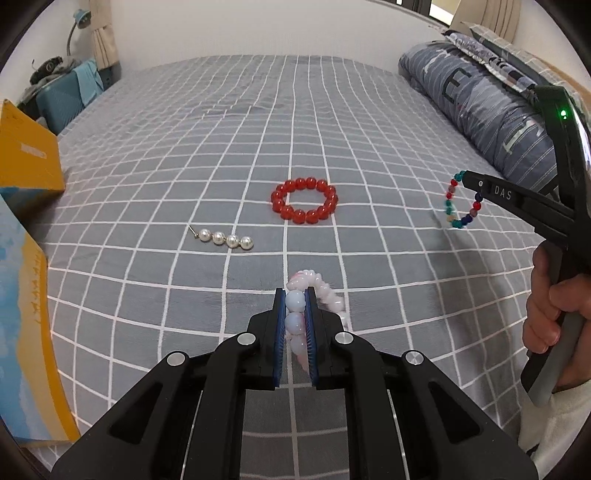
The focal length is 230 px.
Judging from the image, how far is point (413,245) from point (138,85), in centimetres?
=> Around 106.4cm
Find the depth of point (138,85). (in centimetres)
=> Around 59.1cm
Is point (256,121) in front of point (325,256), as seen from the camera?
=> Nope
